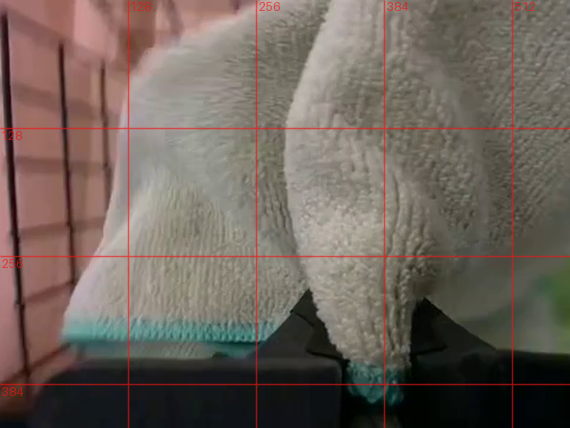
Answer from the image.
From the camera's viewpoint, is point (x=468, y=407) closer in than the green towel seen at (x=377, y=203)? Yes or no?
Yes
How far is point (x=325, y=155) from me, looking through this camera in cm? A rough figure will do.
Roughly 9 centimetres
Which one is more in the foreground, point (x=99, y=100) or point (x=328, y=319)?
Point (x=328, y=319)
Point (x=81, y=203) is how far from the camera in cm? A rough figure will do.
Roughly 23 centimetres
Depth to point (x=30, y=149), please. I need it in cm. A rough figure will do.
Roughly 23 centimetres
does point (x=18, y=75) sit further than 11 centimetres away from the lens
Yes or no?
Yes
